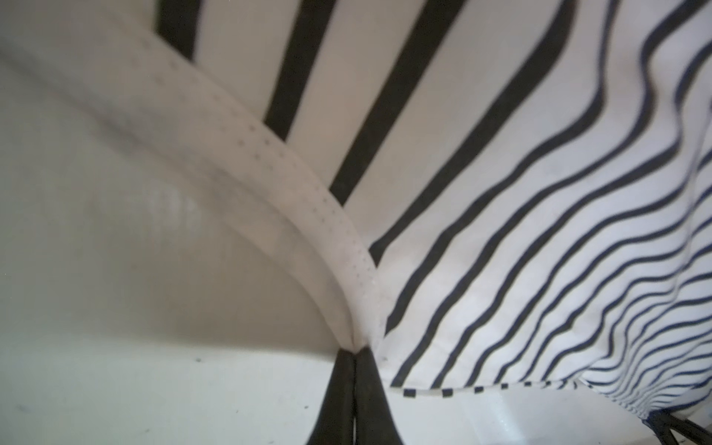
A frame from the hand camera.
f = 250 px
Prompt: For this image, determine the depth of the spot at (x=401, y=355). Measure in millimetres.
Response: That's 113 millimeters.

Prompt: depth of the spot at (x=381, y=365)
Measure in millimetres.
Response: Depth: 113 millimeters.

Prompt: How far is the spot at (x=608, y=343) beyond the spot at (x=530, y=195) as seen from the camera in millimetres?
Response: Depth difference is 77 millimeters.

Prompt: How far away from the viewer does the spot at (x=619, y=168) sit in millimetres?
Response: Close to 82 millimeters.

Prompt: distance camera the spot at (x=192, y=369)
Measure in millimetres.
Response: Approximately 83 millimeters.

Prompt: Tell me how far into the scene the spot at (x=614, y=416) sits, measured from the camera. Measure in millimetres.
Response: The depth is 257 millimeters.

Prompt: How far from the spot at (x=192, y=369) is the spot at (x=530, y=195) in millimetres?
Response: About 123 millimeters, straight-line.

